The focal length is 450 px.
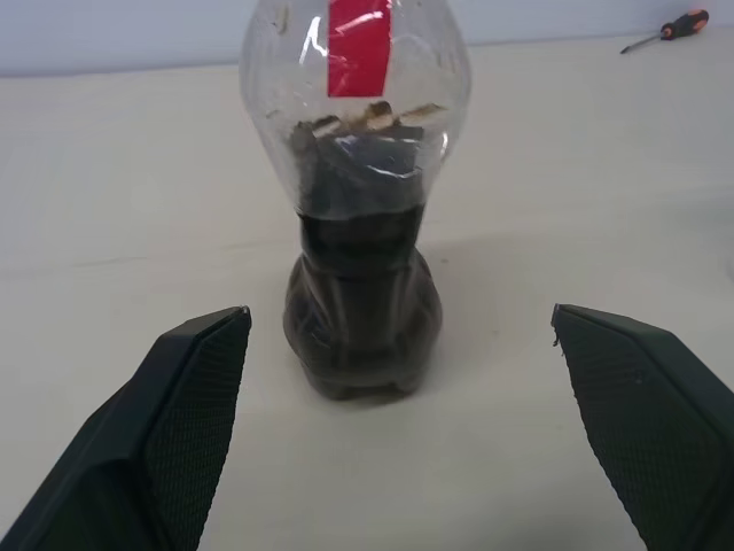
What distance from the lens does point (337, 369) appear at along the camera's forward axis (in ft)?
0.49

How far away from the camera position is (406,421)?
163 mm

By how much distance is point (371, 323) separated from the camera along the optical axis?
14.0 centimetres

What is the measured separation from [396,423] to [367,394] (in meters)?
0.02

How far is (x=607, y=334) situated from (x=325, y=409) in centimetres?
11.2

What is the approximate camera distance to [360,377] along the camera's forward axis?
15.2 cm

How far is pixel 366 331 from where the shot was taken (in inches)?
5.56

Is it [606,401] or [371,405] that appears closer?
[606,401]

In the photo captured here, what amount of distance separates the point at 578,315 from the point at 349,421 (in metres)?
0.10

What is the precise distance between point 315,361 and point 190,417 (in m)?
0.08

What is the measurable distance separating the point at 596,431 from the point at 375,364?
7.6 cm

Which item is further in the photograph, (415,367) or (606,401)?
(415,367)

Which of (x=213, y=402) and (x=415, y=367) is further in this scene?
(x=415, y=367)

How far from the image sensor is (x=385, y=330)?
14.4 cm

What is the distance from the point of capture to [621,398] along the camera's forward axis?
77 millimetres

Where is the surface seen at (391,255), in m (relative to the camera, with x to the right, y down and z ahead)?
(0.006, -0.005, 0.124)

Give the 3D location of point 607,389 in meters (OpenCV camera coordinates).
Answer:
(0.043, 0.021, 0.082)

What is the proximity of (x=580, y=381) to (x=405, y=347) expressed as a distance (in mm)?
67

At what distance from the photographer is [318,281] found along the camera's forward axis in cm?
13.1

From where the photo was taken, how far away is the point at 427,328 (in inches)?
6.25

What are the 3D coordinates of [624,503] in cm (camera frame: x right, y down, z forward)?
(4.3, 3.9, 7.7)
